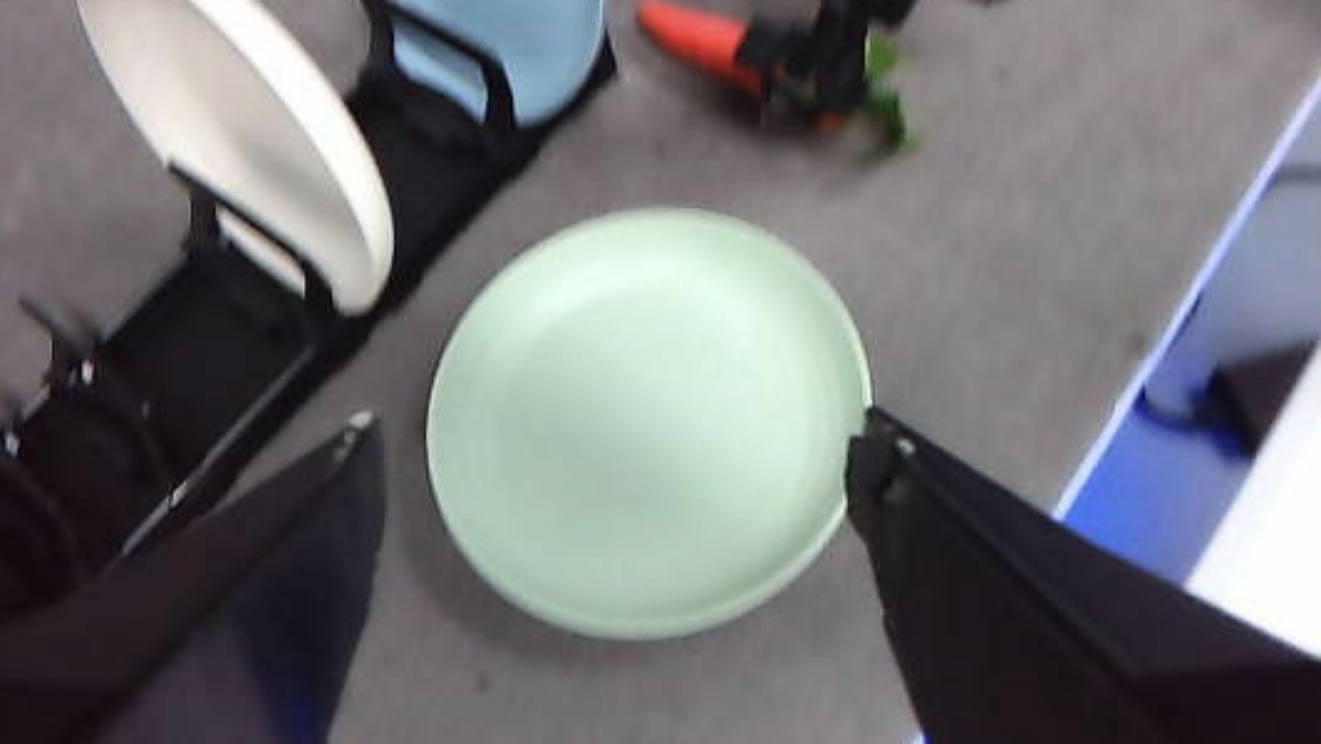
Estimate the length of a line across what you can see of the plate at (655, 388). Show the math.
Actual span ~ 19.9 cm
Opposite edges: (595, 636), (692, 213)
Apparent span = sqrt((692 - 595)**2 + (636 - 213)**2) = 434 px
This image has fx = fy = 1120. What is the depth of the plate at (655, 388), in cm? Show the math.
Distance from the camera = focal length * actual span / apparent span = 1120 * 19.9 / 434 = 51.4 cm
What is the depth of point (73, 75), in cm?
72.0
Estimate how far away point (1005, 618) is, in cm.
9.5
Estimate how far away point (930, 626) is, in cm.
11.1
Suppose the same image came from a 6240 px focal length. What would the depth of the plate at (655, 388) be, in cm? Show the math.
Distance from the camera = focal length * actual span / apparent span = 6240 * 19.9 / 434 = 286.1 cm
